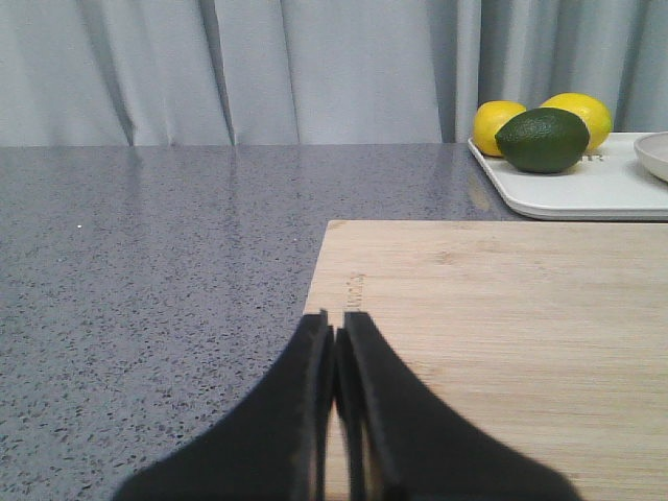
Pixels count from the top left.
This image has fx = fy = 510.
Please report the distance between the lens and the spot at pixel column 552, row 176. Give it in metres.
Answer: 0.518 m
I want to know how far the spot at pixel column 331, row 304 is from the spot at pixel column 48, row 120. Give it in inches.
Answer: 22.9 in
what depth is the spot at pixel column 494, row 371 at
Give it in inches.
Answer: 8.7 in
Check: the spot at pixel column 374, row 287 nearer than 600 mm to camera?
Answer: yes
